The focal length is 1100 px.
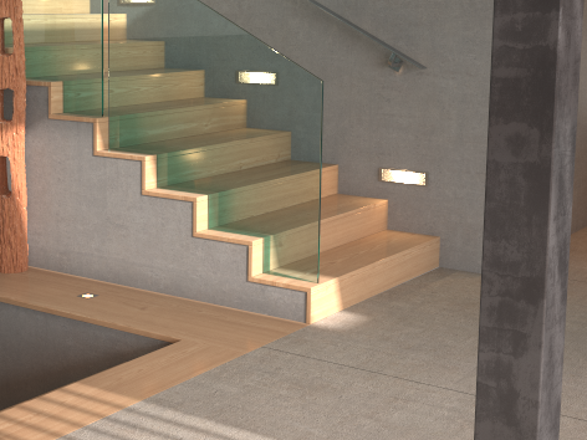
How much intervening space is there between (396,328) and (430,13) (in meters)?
1.92

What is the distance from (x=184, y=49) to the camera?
5349 millimetres

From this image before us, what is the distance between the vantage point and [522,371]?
2112 mm

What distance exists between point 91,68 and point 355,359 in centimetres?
216

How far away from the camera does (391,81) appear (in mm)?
6280

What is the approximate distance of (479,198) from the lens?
613cm

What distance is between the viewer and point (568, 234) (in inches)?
84.4

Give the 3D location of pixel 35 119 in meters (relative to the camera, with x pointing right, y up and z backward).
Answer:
(-1.40, 0.54, -5.83)

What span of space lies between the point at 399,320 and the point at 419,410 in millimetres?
1158

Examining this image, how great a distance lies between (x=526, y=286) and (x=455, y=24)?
4.15 m

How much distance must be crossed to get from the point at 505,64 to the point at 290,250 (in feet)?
10.6

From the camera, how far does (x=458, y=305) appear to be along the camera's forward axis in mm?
5537

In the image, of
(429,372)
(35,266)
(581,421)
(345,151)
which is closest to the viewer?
(581,421)

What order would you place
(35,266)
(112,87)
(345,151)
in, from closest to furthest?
(112,87) < (35,266) < (345,151)

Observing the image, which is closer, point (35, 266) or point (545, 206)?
point (545, 206)

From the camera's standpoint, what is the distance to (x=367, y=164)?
21.1ft

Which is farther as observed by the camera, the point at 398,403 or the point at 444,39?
the point at 444,39

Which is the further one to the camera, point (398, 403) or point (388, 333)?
point (388, 333)

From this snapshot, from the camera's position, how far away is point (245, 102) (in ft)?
17.1

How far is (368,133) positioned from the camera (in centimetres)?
640

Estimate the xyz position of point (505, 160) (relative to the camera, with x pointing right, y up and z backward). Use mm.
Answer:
(383, 109, -2064)

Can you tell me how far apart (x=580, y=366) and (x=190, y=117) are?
2.11 m

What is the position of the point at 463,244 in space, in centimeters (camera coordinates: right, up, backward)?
(92, -13, -622)
